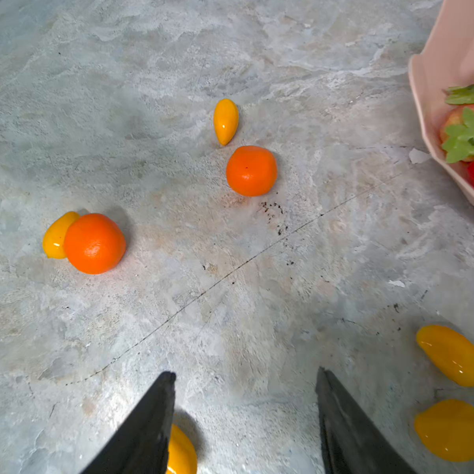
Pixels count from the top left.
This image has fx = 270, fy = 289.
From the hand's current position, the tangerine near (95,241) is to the left.
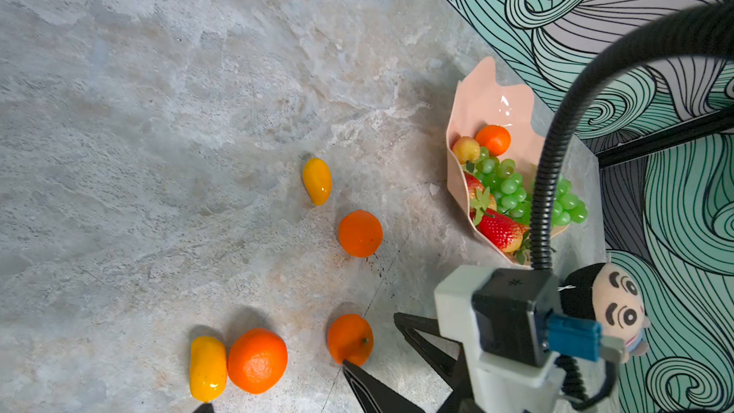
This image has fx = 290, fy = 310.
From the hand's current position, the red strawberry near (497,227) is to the right.
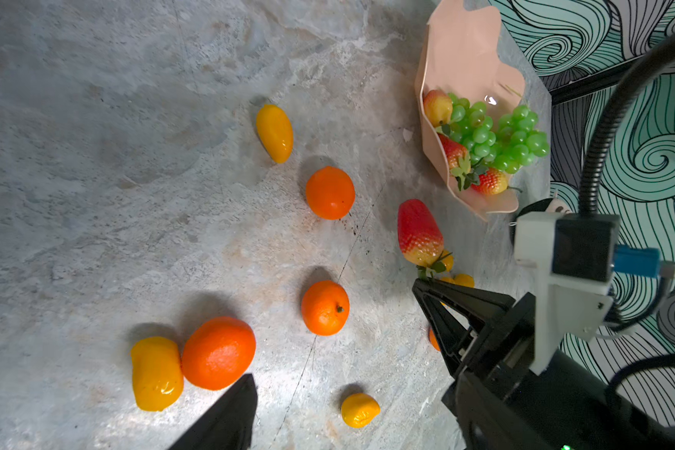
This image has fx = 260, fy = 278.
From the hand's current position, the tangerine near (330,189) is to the left.
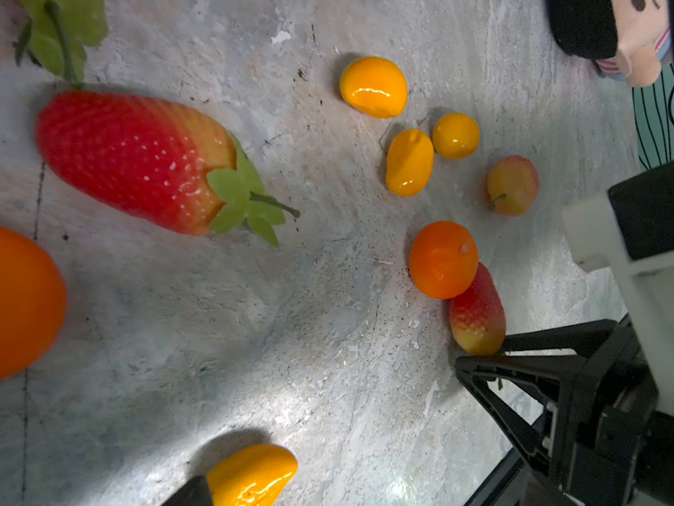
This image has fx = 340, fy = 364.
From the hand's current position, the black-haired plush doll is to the right.
